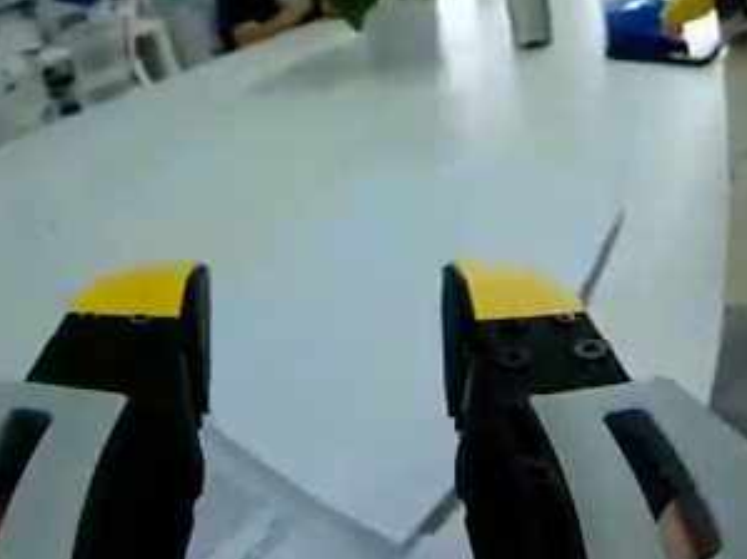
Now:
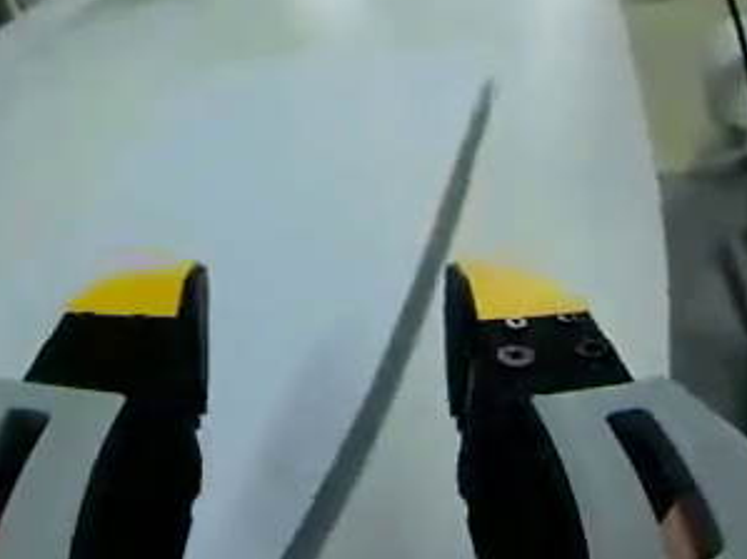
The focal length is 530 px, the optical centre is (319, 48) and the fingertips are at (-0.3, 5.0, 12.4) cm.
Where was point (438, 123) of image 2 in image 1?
[577, 238]
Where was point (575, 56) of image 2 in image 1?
[685, 204]
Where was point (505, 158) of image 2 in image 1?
[616, 285]
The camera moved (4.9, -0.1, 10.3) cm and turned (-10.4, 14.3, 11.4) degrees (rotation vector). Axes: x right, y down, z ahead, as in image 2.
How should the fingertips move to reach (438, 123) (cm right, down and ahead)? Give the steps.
Match in image 1: (577, 238)
Lens distortion: too large to triangulate
Depth ≈ 27.5 cm
Right of the camera ≈ 6.3 cm
Down from the camera ≈ 4.0 cm
Offset = (right, down, depth) − fingertips = (6.3, 4.0, 27.5) − (-0.3, 5.0, 12.4) = (6.6, -1.0, 15.1) cm
Between the fingers? no
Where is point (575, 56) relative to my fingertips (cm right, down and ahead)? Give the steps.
Match in image 1: (685, 204)
Lens distortion: too large to triangulate
Depth ≈ 29.0 cm
Right of the camera ≈ 15.3 cm
Down from the camera ≈ 0.5 cm
Offset = (right, down, depth) − fingertips = (15.3, 0.5, 29.0) − (-0.3, 5.0, 12.4) = (15.6, -4.5, 16.6) cm
Between the fingers? no
